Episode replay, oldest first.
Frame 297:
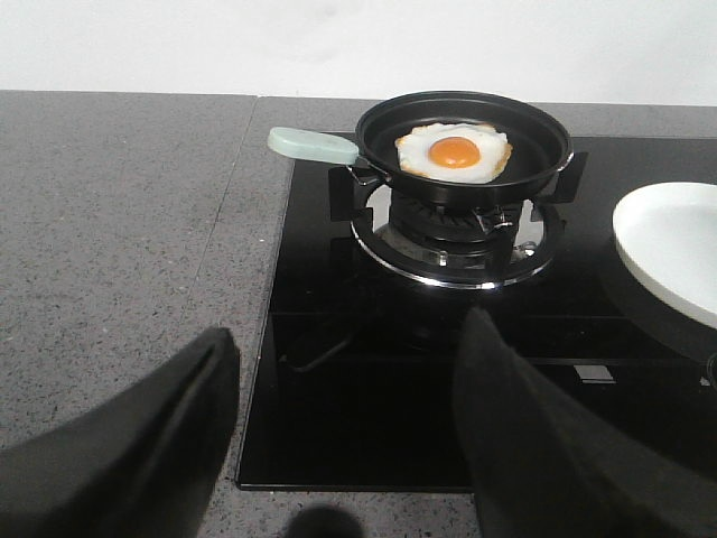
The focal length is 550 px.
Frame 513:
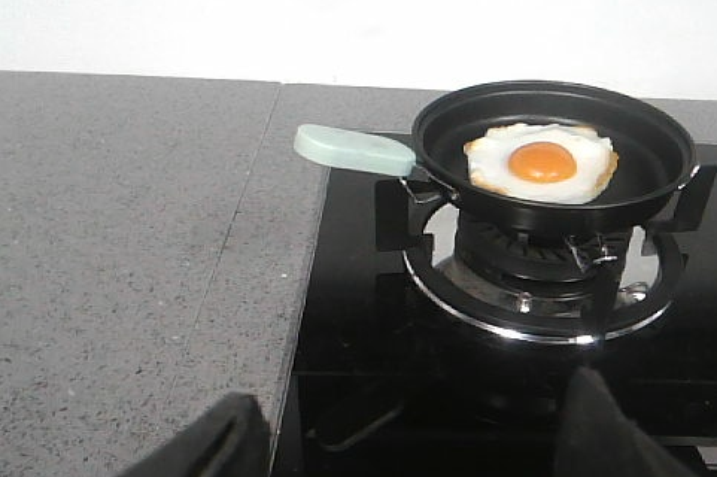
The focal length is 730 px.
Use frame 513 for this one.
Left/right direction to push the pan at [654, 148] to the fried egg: left.
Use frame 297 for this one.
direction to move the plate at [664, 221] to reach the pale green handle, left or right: left
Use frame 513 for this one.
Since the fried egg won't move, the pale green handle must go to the right in the image to meet it.
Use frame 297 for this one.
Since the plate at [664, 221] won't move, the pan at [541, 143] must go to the right in the image to meet it.
